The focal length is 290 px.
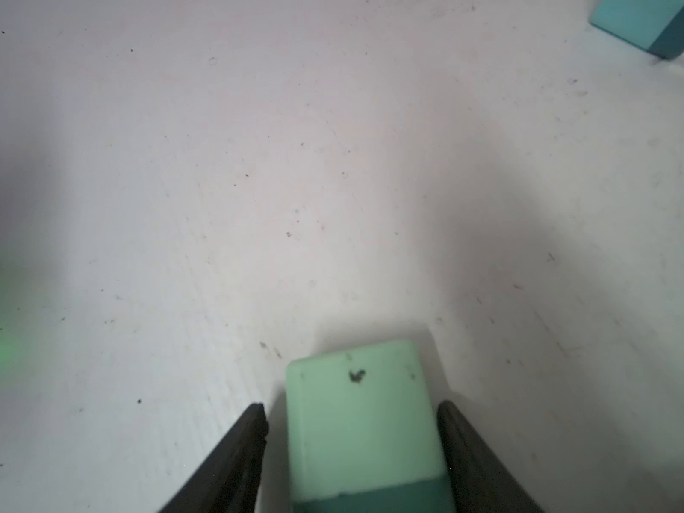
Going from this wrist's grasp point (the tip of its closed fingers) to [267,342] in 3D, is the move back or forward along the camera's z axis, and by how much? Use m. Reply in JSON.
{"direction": "forward", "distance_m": 0.017}

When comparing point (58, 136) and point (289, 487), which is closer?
point (289, 487)

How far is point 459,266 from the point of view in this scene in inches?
4.50

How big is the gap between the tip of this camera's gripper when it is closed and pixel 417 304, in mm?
45

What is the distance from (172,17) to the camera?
0.600 ft

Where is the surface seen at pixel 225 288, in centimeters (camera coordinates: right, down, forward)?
(-4.8, 1.2, 12.1)

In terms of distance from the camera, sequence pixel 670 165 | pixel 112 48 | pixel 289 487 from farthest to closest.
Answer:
pixel 112 48, pixel 670 165, pixel 289 487

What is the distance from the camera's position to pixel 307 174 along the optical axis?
0.442 feet

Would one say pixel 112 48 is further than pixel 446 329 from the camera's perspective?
Yes

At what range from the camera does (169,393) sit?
0.362ft

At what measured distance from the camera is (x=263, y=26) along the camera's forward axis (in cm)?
17.2

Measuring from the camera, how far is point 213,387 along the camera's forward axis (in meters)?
0.109

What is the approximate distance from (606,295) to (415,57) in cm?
13.7

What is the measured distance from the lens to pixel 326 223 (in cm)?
12.6

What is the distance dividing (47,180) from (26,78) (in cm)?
8.1

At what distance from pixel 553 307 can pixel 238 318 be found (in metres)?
0.121

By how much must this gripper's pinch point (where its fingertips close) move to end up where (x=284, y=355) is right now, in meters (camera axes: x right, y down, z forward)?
(-0.023, -0.014, 0.015)

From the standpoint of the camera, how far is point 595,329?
102 mm

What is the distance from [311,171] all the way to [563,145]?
11.5cm

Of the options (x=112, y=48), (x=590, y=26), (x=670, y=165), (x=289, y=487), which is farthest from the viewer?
(x=112, y=48)

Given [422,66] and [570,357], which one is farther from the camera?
[422,66]

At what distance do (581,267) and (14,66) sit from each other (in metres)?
0.325

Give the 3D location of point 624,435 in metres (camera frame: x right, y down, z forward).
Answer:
(0.091, 0.054, 0.091)

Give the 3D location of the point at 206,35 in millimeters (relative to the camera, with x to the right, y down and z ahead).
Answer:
(-81, -125, 174)

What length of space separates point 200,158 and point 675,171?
0.213 meters

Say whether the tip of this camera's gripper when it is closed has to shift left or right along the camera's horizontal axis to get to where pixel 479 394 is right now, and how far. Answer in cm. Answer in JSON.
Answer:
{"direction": "right", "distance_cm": 4.6}

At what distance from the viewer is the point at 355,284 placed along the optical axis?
4.56 inches
